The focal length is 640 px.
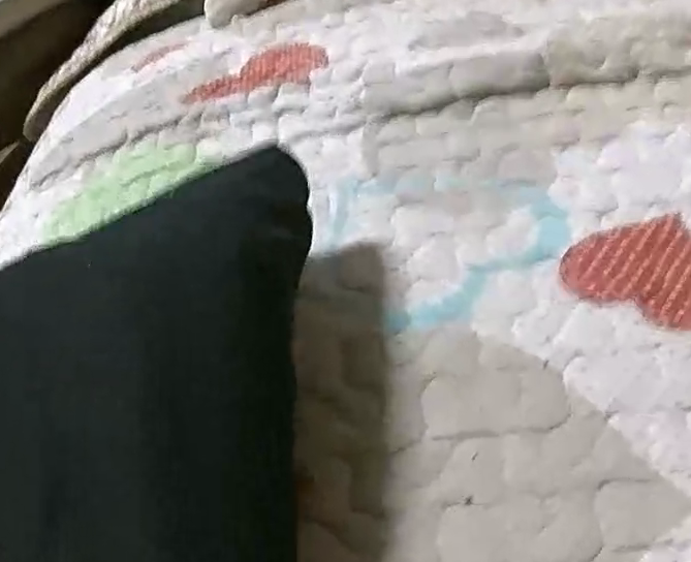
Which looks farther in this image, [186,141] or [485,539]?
[186,141]

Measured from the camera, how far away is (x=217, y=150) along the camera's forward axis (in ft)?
1.093

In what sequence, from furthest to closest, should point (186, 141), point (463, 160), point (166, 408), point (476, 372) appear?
point (186, 141), point (463, 160), point (476, 372), point (166, 408)

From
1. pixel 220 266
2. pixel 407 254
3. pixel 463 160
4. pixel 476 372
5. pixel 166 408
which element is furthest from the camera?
pixel 463 160

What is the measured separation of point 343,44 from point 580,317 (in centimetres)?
24.5

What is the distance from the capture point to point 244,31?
0.424m

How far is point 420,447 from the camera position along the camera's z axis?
189 millimetres

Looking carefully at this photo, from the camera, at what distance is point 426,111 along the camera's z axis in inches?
12.19

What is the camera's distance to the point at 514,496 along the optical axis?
0.170m

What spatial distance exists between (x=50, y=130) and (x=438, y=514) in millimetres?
419

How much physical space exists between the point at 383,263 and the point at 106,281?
111 millimetres

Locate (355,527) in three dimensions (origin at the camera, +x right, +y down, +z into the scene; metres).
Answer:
(0.004, 0.071, 0.174)

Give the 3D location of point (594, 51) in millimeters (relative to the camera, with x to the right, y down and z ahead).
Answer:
(128, -121, 292)

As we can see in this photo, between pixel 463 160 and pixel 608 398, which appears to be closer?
pixel 608 398

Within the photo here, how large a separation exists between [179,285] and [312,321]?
74mm

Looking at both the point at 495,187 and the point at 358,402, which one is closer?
the point at 358,402

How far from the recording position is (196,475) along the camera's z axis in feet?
0.452

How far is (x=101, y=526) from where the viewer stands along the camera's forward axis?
0.430 ft

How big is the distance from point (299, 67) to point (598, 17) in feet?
0.603

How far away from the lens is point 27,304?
18.1 cm

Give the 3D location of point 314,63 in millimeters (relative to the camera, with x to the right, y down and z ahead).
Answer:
(-15, -134, 373)

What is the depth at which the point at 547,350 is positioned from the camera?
8.00 inches

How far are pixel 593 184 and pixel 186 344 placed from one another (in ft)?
0.597
